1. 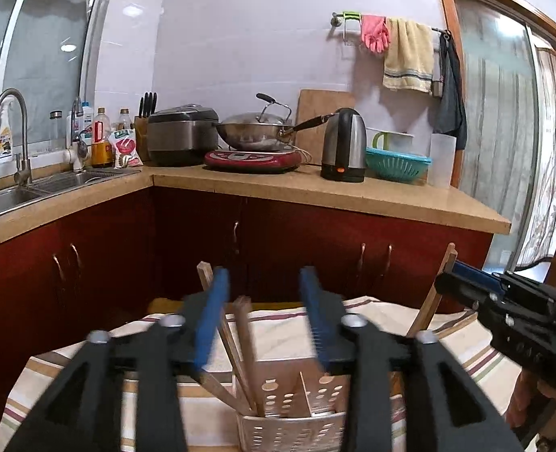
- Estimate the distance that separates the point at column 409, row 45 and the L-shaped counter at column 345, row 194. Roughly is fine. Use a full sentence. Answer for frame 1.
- Measured point to point, the point at column 409, row 45 and the L-shaped counter at column 345, row 194 are 800mm apart.
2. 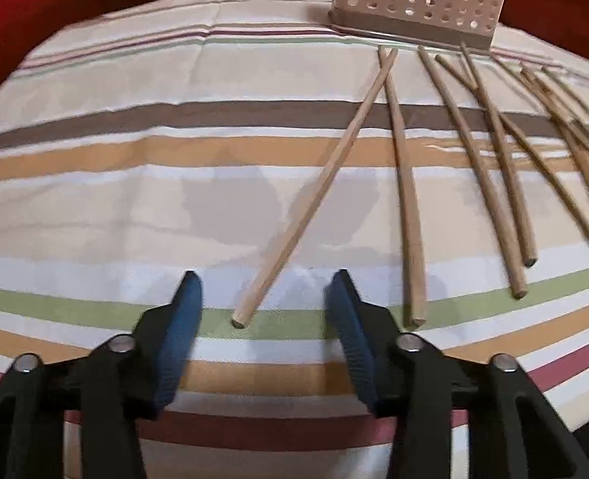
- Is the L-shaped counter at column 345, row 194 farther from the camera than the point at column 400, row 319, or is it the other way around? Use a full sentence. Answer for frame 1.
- Of the L-shaped counter at column 345, row 194 and the point at column 400, row 319, the more distant from the viewpoint is the L-shaped counter at column 345, row 194.
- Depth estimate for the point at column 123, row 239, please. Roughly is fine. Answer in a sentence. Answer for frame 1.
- The camera's distance to the point at column 123, row 239 comes out to 661mm.
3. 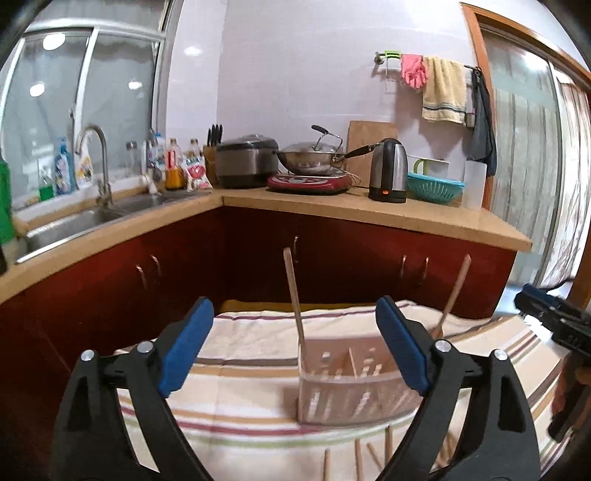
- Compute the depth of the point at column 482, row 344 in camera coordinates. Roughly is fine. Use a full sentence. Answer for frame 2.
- Seen from the camera, the point at column 482, row 344 lies at a depth of 120mm.
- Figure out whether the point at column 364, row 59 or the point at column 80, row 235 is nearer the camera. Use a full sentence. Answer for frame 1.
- Comparing the point at column 80, row 235 with the point at column 364, row 59, the nearer to the camera is the point at column 80, row 235.
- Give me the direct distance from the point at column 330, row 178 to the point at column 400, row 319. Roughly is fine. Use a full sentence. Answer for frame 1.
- In the real scene, the point at column 330, row 178 and the point at column 400, row 319 are separated by 472mm, point to point.
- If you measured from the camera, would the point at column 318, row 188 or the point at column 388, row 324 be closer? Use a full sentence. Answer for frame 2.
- Between the point at column 318, row 188 and the point at column 388, row 324, the one closer to the camera is the point at column 388, row 324.
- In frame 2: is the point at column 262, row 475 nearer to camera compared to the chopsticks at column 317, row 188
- yep
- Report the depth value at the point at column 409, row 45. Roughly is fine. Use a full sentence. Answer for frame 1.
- The point at column 409, row 45 lies at roughly 740mm from the camera.
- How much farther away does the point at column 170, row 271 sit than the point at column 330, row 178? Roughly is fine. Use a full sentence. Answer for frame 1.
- From the viewpoint, the point at column 170, row 271 is farther than the point at column 330, row 178 by approximately 115mm.
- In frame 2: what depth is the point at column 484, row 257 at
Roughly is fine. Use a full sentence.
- Looking through the camera, the point at column 484, row 257 is about 144mm away.
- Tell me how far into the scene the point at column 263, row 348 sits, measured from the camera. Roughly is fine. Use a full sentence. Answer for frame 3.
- The camera is separated from the point at column 263, row 348 by 403mm.
